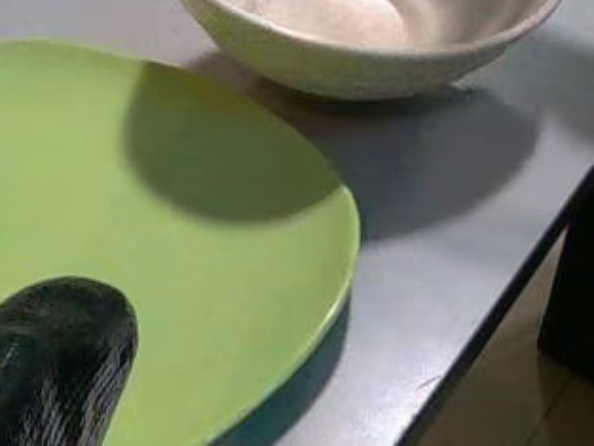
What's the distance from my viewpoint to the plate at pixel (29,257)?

9.9 inches

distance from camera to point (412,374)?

8.4 inches

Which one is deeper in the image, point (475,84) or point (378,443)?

point (475,84)

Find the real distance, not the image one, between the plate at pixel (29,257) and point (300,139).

3.8 inches

